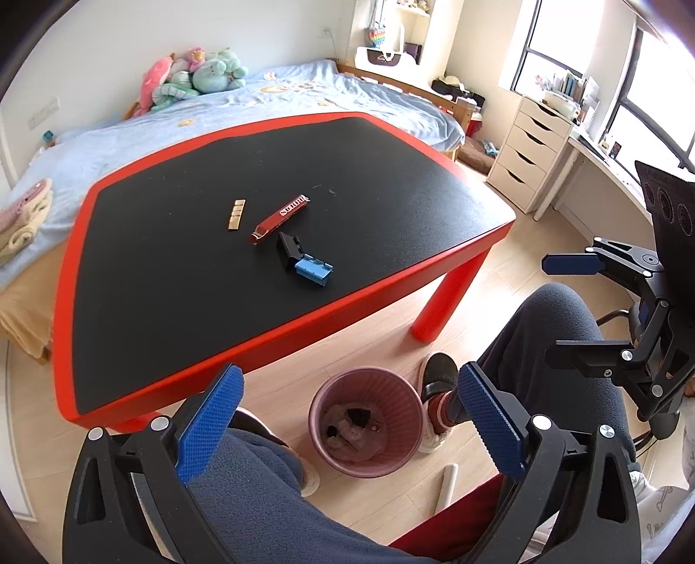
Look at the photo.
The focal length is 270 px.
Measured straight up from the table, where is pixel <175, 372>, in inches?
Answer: about 0.0 inches
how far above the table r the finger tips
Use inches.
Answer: about 3.2 inches
